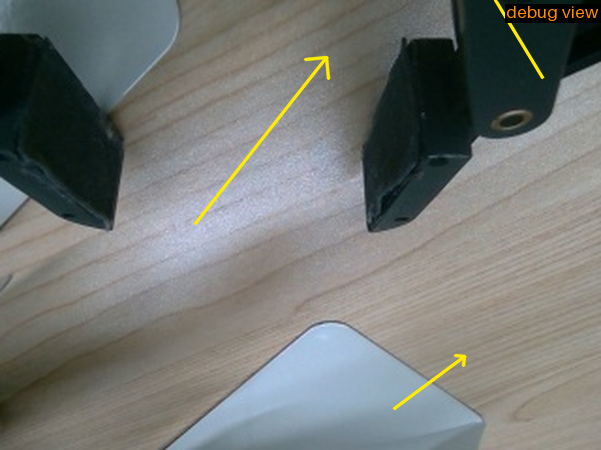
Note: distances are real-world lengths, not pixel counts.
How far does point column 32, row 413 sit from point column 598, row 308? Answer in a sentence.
It comes to 21.0 cm.
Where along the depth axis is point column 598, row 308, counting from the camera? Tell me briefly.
About 13.7 cm.
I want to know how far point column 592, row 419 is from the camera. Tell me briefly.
About 16.7 cm from the camera.
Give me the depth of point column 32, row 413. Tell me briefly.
About 15.5 cm.
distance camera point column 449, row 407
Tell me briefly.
16.1 cm from the camera.
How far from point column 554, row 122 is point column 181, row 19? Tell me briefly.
Best guess: 9.4 cm.
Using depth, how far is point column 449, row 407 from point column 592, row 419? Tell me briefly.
roughly 5.9 cm
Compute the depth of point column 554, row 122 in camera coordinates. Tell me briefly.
Depth: 10.5 cm.
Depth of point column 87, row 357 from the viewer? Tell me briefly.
Depth: 14.1 cm.
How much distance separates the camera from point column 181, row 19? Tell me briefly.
Close to 9.0 cm.
